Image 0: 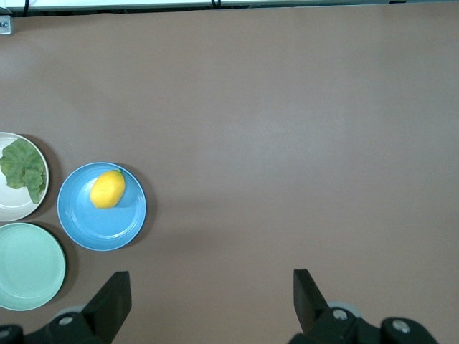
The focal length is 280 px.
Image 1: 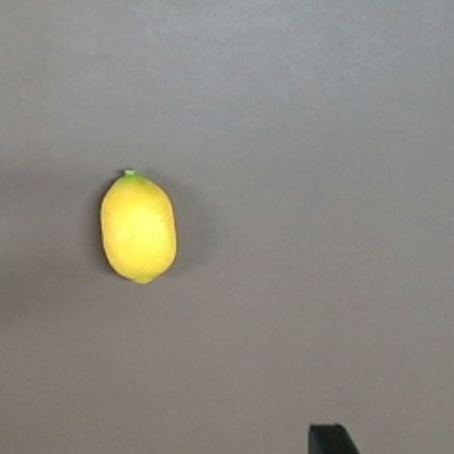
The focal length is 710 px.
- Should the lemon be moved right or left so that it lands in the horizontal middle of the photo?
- Right.
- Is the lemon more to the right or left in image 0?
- Left.
